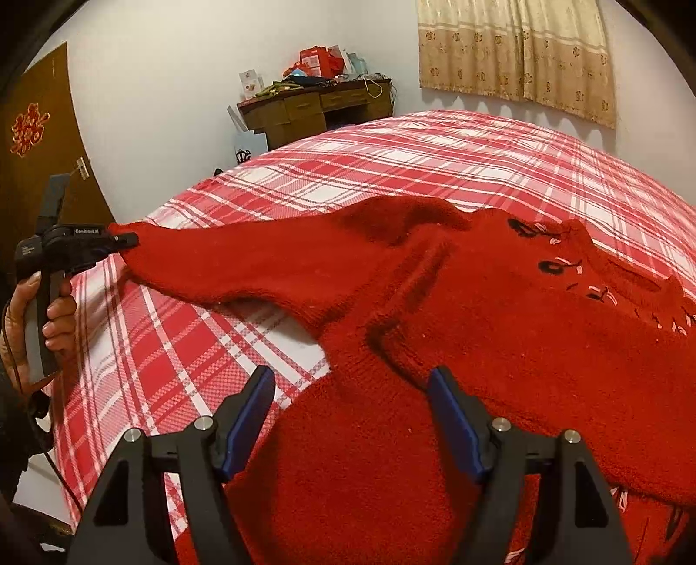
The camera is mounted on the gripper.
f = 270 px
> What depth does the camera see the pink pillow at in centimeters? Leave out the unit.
no pink pillow in view
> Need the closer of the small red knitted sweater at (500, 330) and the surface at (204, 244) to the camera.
small red knitted sweater at (500, 330)
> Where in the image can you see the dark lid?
can't see any dark lid
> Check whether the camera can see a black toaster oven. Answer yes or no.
no
